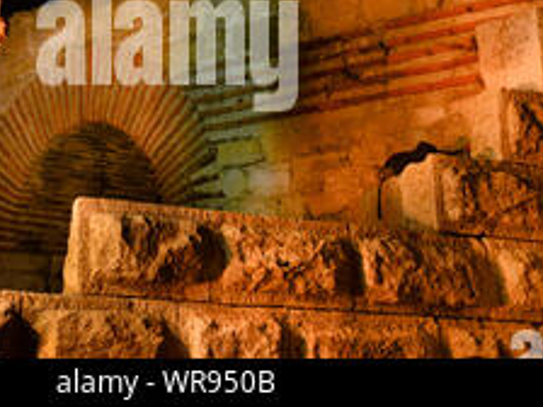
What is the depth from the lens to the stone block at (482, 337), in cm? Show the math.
Edges: (440, 324), (525, 328)
Actual size across the line of sight ≈ 33.9 cm
Apparent size = sqrt((525 - 440)^2 + (328 - 324)^2) = 85 px
Focal length ≈ 1090 px
Distance = focal length * actual size / apparent size = 1090 * 33.9 / 85 = 434.7 cm
